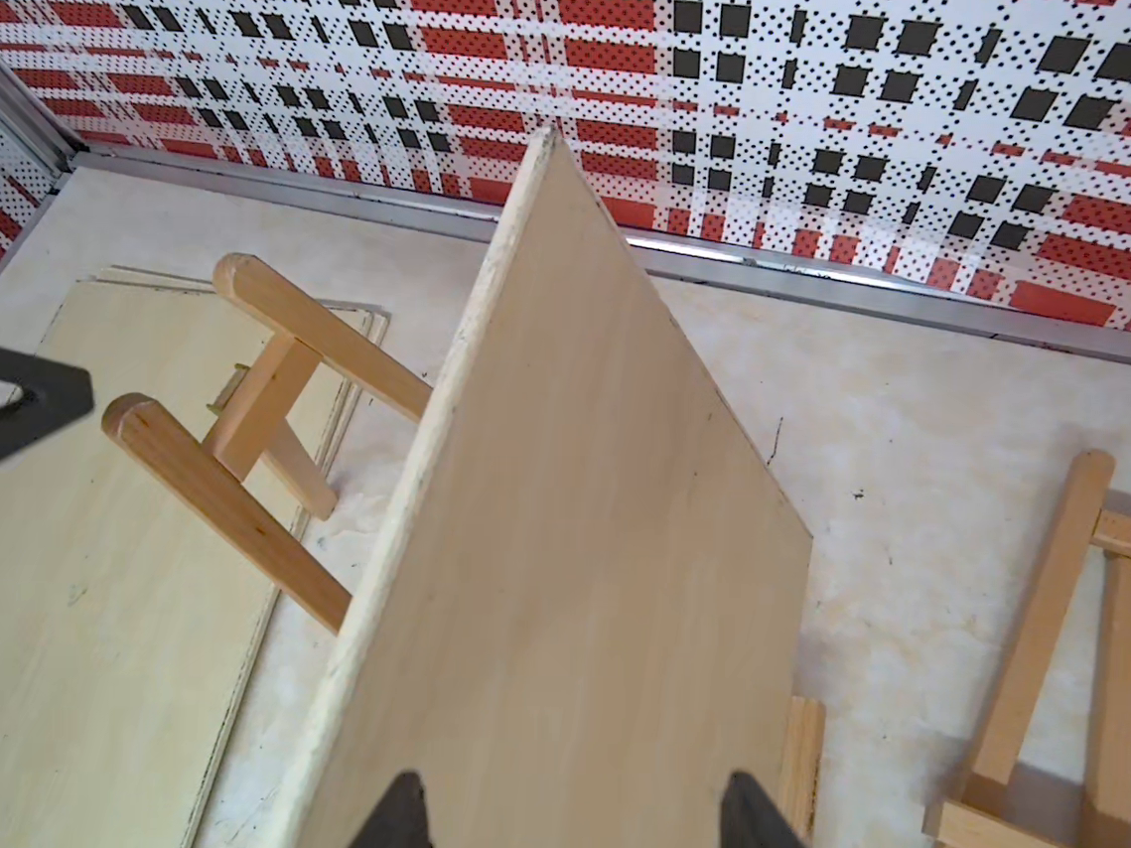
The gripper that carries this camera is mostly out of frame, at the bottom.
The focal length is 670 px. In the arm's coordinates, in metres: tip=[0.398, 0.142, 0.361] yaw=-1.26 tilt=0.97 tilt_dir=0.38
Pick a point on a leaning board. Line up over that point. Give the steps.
Leaning board: pixel (580, 523)
Spot straight below the gripper: (606, 825)
Error right in the image ≈ -0.003 m
Error up in the image ≈ 0.076 m
Image right, in the arm's axes = (cos(yaw), sin(yaw)) = (cos(-1.26), sin(-1.26)) = (0.306, -0.952)
Image up, in the arm's axes = (-sin(yaw), cos(yaw)) = (0.952, 0.306)
Move = error right × image right + error up × image up = -0.003 × (0.306, -0.952) + 0.076 × (0.952, 0.306) = (0.071, 0.026) m
New position = tip + move = (0.398, 0.142) + (0.071, 0.026) = (0.469, 0.168) m
Distance to move = √(0.071² + 0.026²) = 0.076 m
Lined up before moving (within 0.02 m)? 0.076 ≥ 0.02, so no
